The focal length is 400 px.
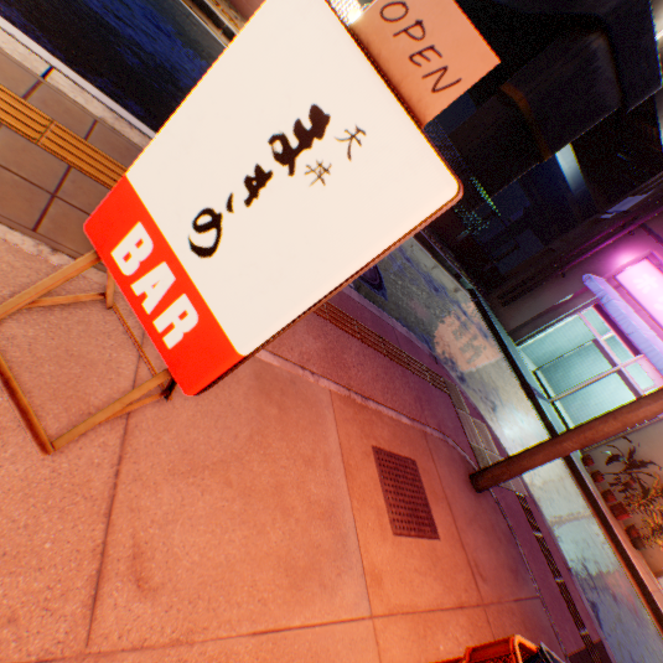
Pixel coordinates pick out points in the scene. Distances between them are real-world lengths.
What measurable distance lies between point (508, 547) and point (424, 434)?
4.94 feet

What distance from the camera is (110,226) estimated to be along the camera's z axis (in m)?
1.50

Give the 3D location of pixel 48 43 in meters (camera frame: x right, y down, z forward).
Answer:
(-2.31, -2.37, 3.24)

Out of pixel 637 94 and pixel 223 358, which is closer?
pixel 223 358

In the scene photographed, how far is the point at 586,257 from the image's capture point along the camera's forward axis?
45.8 feet

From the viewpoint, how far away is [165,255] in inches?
56.1

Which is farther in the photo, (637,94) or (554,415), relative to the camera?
(637,94)

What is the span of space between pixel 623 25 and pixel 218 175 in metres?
16.8

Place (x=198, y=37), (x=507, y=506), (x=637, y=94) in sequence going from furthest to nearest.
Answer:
(x=637, y=94)
(x=198, y=37)
(x=507, y=506)

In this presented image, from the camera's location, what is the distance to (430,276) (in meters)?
10.5

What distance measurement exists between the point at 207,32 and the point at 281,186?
791 cm

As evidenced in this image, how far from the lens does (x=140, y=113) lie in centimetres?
374

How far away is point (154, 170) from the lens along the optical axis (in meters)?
1.37

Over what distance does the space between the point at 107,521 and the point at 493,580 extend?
3.41m

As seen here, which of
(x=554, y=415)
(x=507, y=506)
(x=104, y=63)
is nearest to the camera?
(x=104, y=63)

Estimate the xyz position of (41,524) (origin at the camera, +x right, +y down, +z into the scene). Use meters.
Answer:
(-0.97, 0.64, 1.42)

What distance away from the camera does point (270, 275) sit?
127 centimetres

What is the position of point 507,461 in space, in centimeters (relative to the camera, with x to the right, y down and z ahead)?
(188, 137, 422)

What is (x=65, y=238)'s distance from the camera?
2093 millimetres

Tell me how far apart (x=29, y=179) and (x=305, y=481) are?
2.26 m

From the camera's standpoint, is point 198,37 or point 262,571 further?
point 198,37

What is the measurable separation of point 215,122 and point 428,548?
3160 mm

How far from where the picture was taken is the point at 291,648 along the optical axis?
186 centimetres
